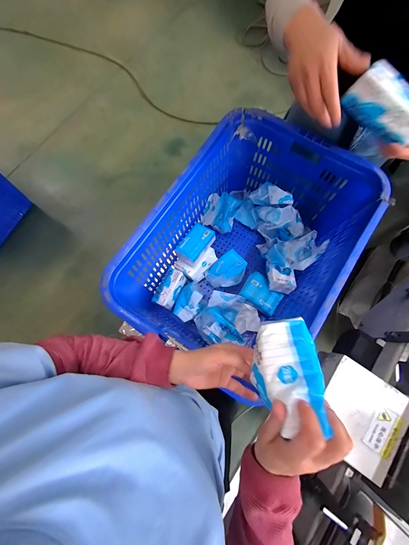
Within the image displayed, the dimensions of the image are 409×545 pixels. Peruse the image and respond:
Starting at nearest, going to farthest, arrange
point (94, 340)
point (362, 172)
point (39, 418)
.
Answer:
point (39, 418) < point (94, 340) < point (362, 172)

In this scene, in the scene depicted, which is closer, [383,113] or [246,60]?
[383,113]

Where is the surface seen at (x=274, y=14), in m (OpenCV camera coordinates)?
(0.127, -0.468, 0.425)

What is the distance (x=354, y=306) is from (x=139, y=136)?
1.465 metres

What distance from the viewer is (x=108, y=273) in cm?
54.7

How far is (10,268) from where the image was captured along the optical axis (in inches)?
53.95

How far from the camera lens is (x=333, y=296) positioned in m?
0.526

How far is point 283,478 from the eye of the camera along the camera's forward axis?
0.273 metres

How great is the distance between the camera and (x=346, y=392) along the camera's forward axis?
429mm

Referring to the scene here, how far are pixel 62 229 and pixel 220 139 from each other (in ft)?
3.882

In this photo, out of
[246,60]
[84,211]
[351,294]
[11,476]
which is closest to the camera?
[11,476]

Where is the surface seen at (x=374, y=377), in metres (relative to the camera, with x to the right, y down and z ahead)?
(0.317, 0.196, 0.436)

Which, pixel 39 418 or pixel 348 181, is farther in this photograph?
pixel 348 181

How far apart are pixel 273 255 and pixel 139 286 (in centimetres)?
43.4

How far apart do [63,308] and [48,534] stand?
1.245 metres

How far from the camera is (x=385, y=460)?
0.395 metres

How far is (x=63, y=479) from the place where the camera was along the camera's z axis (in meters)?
0.184

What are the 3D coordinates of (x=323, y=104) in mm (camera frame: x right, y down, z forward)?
(193, -273, 381)

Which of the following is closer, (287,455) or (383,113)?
(287,455)

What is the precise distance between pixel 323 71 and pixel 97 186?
136.2 cm

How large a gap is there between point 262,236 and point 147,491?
0.786 metres

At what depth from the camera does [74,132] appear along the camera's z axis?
4.970 ft

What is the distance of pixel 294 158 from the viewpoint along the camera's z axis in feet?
2.331
